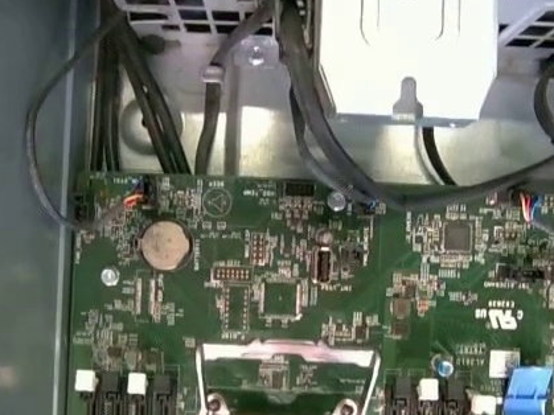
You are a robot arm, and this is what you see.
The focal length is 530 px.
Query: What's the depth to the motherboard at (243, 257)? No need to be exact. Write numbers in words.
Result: Nine inches.
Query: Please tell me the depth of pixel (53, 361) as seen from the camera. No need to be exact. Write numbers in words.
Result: Eight inches.
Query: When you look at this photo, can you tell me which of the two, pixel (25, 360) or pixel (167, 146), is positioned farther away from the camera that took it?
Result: Pixel (167, 146).
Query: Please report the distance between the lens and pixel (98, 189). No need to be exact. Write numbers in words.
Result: Nine inches.
